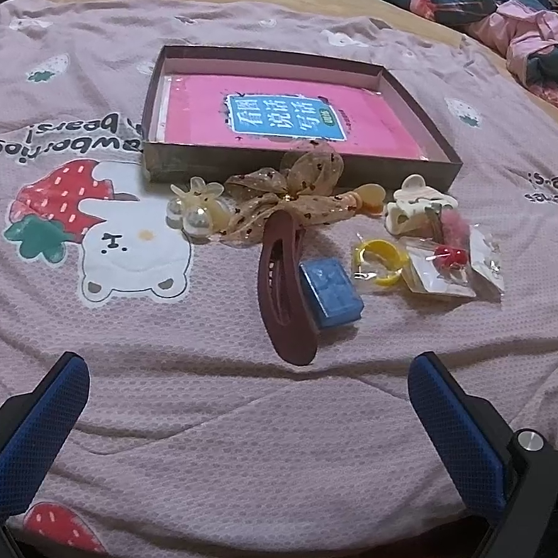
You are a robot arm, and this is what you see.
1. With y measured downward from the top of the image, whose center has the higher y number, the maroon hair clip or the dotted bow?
the maroon hair clip
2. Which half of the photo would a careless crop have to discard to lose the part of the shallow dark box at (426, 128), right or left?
right
